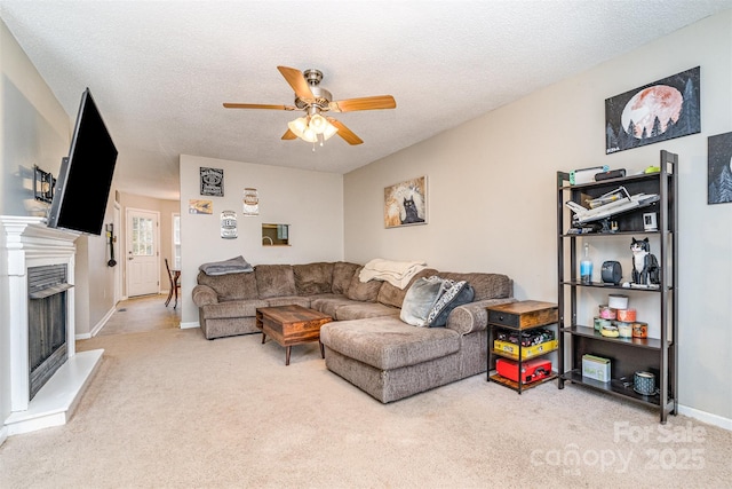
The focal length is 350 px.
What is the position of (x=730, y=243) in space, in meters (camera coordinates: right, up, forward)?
(2.12, 0.01, 2.02)

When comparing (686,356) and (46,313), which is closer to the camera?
(686,356)

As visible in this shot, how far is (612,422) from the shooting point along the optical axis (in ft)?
6.96

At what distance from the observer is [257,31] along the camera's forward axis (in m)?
2.15

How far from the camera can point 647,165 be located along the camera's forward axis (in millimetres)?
2396

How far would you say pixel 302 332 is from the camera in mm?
3289

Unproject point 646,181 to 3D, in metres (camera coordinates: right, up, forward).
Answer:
(1.91, 0.43, 2.37)

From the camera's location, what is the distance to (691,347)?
7.16 ft

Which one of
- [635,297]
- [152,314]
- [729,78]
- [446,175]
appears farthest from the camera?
[152,314]

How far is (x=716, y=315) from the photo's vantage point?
2084 mm

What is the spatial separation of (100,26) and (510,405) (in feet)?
11.7

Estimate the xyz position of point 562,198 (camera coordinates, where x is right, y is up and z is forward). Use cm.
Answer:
(152, 35, 269)

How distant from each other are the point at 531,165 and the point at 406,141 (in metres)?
1.69

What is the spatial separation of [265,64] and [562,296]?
2799 millimetres

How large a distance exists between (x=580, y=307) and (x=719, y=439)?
1.06 metres

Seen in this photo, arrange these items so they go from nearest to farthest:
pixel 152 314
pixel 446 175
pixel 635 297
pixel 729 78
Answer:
1. pixel 729 78
2. pixel 635 297
3. pixel 446 175
4. pixel 152 314

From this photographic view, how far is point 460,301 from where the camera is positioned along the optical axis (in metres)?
2.95

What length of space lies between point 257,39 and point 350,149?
98.4 inches

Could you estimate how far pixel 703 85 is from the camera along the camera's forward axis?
6.97 feet

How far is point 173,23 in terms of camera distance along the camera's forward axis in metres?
2.08

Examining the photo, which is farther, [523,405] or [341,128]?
[341,128]

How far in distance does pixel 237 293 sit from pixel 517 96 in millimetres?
4043

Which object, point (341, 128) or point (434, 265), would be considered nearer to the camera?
point (341, 128)
